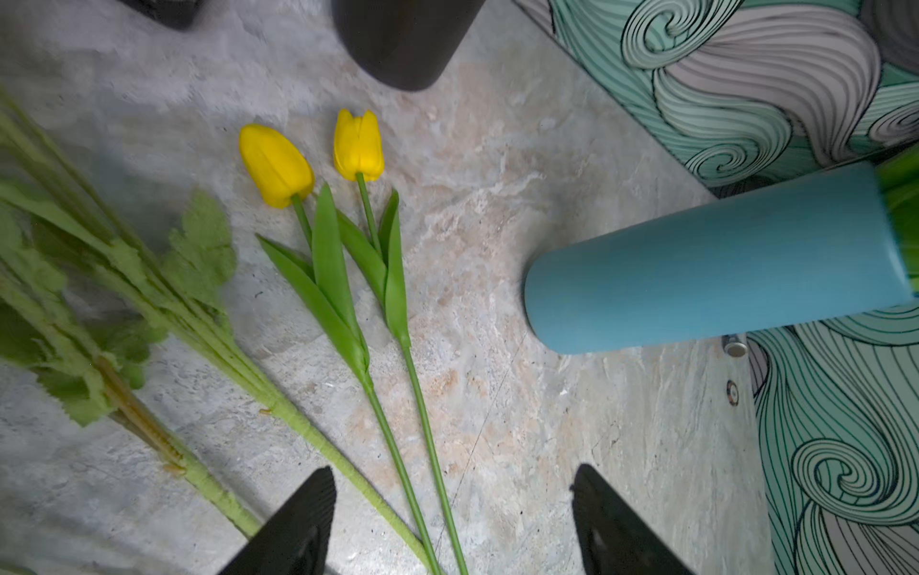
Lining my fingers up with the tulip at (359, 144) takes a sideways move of 6.6cm left.
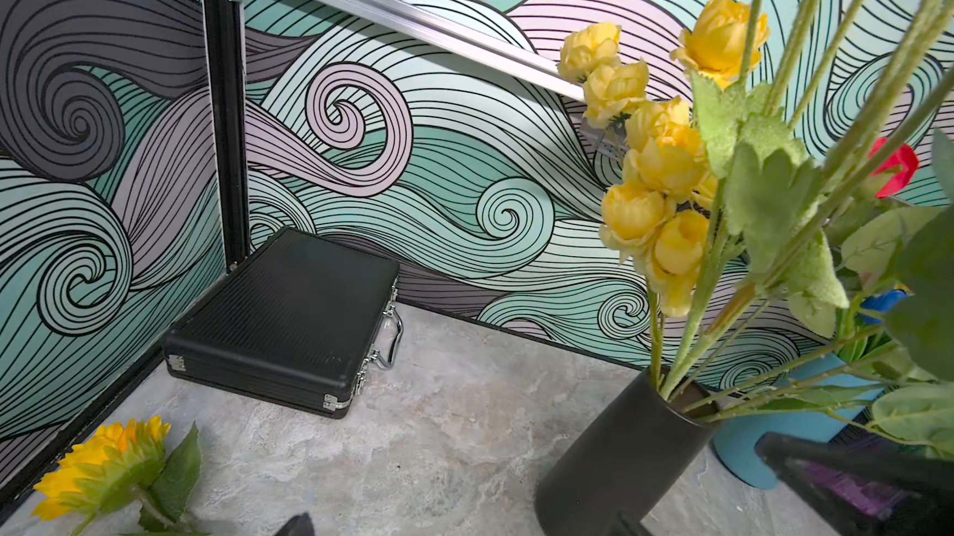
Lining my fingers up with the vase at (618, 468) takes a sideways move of 15.0cm right.
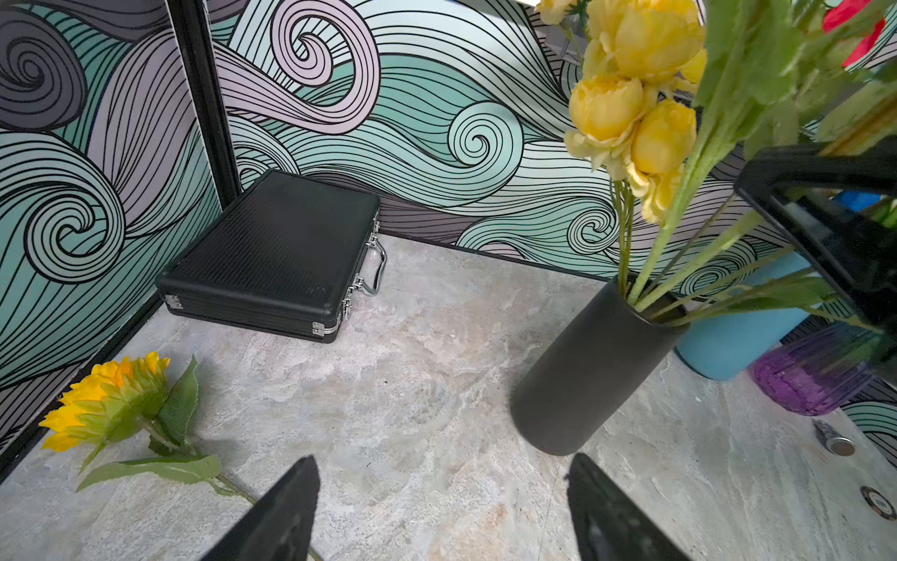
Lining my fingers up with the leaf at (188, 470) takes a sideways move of 22.5cm left.
